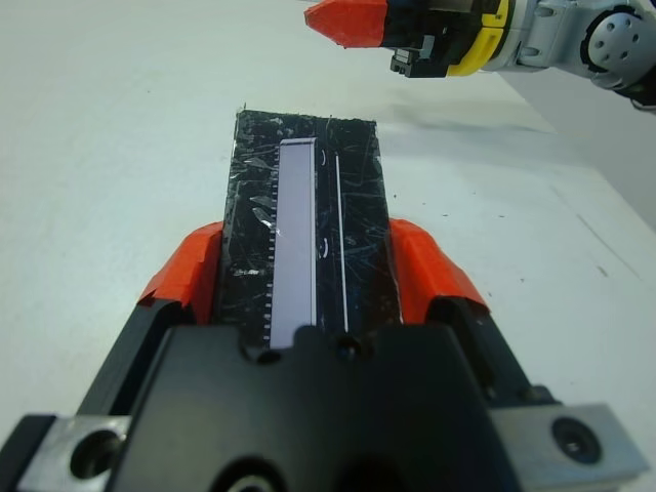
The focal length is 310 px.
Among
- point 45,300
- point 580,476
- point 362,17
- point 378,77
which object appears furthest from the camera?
point 378,77

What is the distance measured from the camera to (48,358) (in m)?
0.113

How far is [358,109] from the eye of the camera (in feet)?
0.925

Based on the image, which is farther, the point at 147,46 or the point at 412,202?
the point at 147,46

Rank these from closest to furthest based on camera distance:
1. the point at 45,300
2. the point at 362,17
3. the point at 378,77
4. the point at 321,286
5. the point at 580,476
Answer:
the point at 580,476, the point at 321,286, the point at 45,300, the point at 362,17, the point at 378,77

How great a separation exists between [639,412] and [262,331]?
14.8 cm

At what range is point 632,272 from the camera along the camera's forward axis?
0.165m

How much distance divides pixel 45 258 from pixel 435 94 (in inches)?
13.94

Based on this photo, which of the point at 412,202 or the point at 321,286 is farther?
the point at 412,202

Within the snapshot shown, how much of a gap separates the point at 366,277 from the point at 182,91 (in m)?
0.268

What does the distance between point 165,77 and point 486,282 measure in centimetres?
32.8

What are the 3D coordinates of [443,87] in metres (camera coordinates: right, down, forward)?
(0.148, -0.187, 0.338)

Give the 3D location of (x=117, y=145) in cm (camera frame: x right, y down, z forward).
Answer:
(-13.2, -7.8, 21.2)

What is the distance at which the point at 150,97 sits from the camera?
265 millimetres

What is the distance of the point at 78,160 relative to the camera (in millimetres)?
196

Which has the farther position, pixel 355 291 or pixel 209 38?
pixel 209 38

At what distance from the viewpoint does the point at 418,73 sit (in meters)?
0.220

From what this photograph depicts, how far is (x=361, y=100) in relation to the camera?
0.966 feet

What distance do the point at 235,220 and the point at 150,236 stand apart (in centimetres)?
6.8

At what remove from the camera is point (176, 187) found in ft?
0.608

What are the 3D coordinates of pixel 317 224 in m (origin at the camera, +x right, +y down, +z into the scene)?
(0.003, -0.012, 0.114)

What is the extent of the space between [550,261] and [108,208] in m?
0.243

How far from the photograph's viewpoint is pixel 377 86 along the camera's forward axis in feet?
1.059
